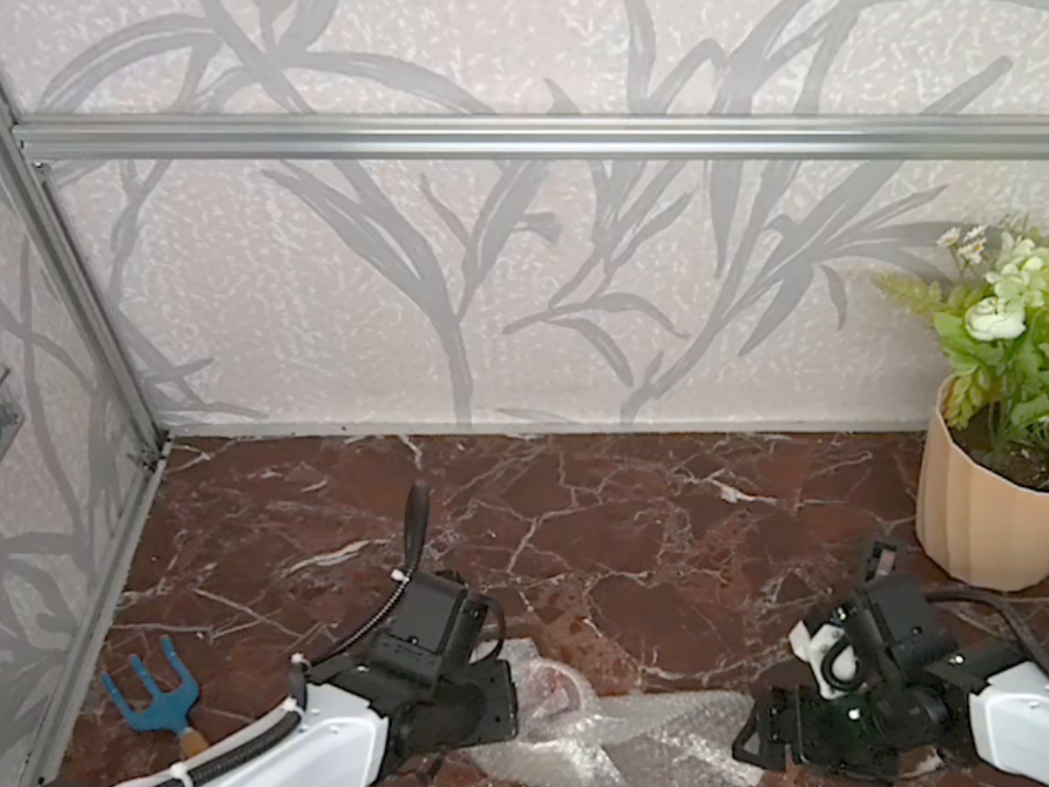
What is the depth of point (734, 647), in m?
1.04
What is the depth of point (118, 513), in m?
1.21
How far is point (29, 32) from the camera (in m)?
0.90
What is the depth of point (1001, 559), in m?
1.02
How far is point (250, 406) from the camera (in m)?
1.24
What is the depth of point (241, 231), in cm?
105.9
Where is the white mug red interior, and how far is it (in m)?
(551, 695), 0.918 m
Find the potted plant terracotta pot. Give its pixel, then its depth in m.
(1034, 428), 1.035 m
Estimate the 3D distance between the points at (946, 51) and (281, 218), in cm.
66.9
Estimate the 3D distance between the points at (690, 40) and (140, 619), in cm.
79.7
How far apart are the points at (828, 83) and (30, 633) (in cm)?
95.2
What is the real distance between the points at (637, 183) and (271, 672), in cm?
61.7
